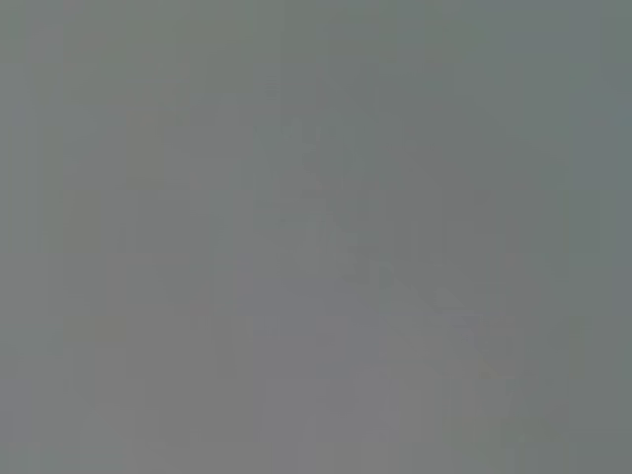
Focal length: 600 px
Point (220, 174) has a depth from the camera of 26 cm.
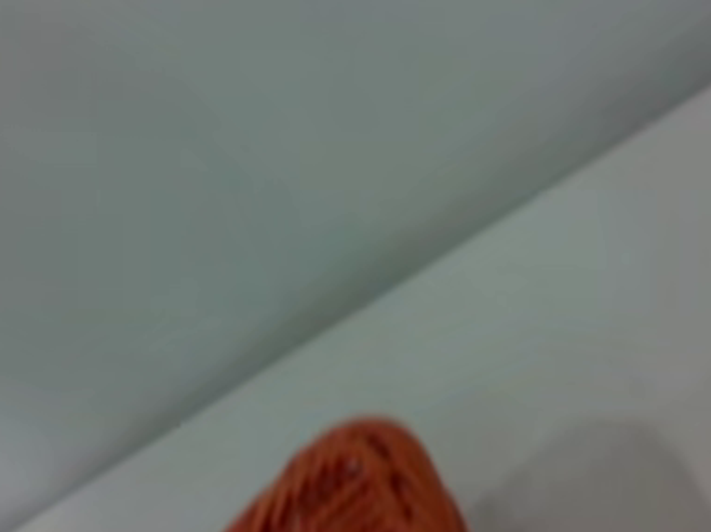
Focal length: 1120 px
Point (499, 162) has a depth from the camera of 44 cm.
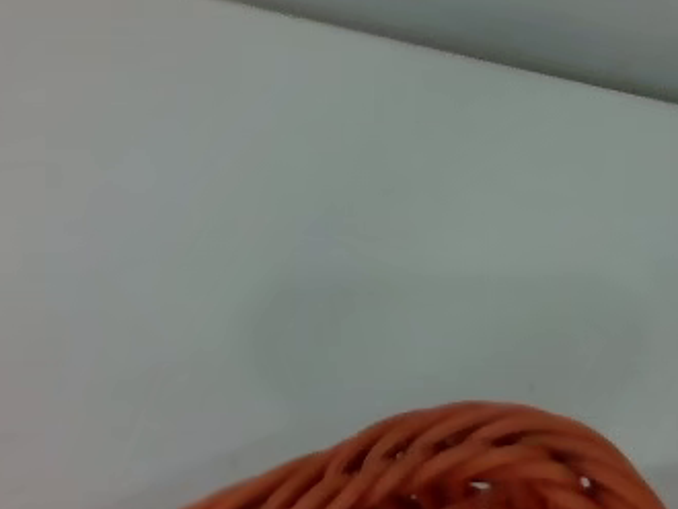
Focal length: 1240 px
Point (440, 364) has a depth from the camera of 33 cm.
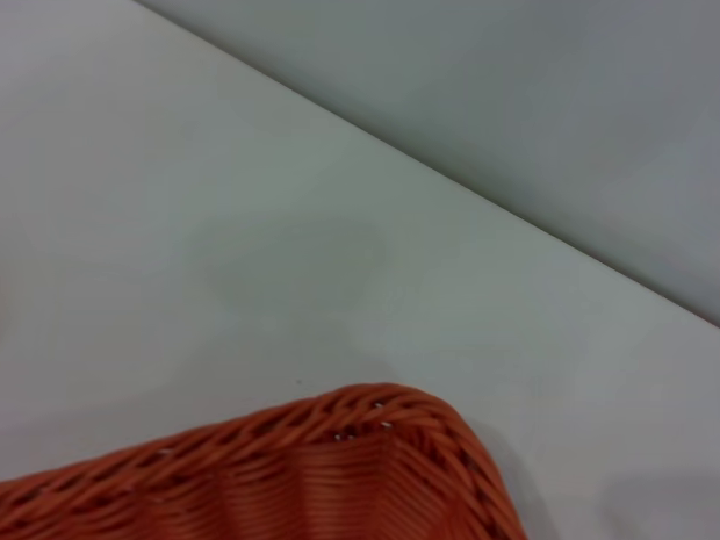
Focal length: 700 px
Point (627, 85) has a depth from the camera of 29 cm.
